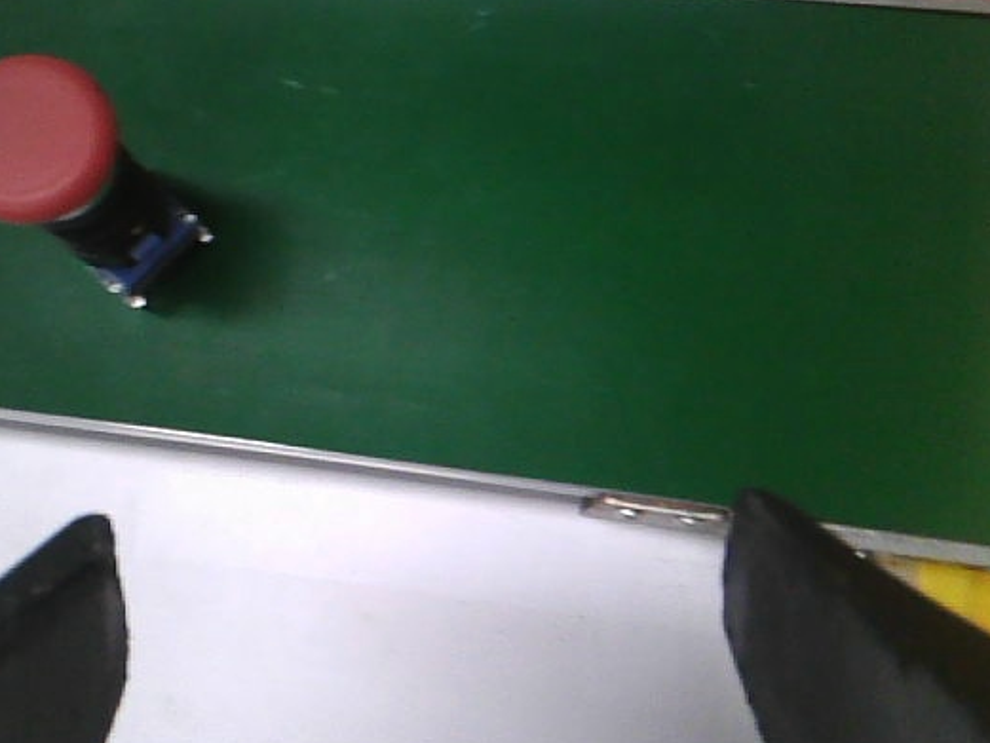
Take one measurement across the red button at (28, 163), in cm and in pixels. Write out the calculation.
Physical size ≈ 3.6 cm
Opposite edges: (28, 56), (28, 223)
Size in pixels = 223 - 56 = 167 px
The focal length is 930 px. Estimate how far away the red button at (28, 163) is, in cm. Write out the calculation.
Distance = focal length · physical size / size in pixels = 930 · 3.6 / 167 = 20.0 cm
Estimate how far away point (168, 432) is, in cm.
26.0
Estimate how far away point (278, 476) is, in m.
0.321
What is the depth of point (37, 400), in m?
0.264
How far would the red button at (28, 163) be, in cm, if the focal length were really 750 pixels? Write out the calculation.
Distance = focal length · physical size / size in pixels = 750 · 3.6 / 167 = 16.2 cm
